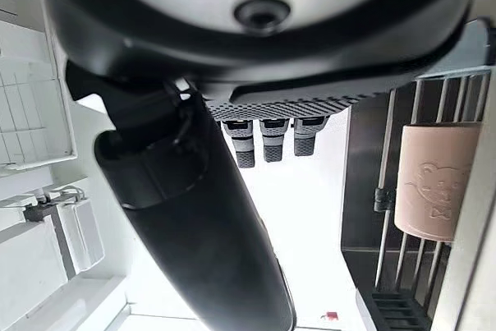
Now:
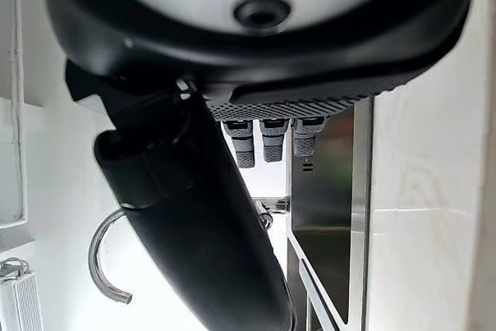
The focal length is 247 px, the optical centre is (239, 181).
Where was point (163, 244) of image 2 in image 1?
on the gripper
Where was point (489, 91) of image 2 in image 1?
out of view
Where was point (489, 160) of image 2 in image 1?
out of view
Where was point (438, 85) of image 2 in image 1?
out of view
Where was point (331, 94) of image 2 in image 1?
on the gripper
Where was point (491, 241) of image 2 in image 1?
out of view
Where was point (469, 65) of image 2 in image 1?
out of view
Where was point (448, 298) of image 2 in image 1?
out of view
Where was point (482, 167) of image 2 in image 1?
out of view
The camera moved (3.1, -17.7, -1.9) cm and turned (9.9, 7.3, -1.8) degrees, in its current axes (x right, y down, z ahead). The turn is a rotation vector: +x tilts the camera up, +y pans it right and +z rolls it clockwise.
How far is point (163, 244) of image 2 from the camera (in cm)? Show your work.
Match in image 1: it moves with the camera, so can't triangulate
Estimated depth ≈ 7.1 cm
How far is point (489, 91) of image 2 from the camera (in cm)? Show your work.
Match in image 1: out of view, so can't triangulate
Estimated depth ≈ 11.6 cm
